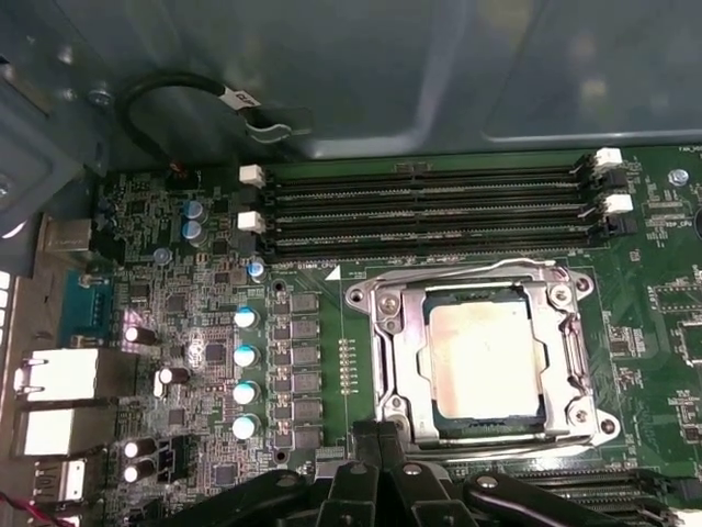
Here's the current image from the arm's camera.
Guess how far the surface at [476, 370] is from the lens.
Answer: It's 16.5 cm away.
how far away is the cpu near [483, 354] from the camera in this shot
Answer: 16.6 cm, roughly.
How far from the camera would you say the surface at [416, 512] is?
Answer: Around 8.4 cm.
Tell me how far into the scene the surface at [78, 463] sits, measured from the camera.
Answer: Roughly 15.1 cm from the viewpoint.
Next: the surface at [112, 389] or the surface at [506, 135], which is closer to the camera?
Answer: The surface at [112, 389].
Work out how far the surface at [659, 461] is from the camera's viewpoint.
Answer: Roughly 16.3 cm.
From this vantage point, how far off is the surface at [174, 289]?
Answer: The depth is 18.2 cm.
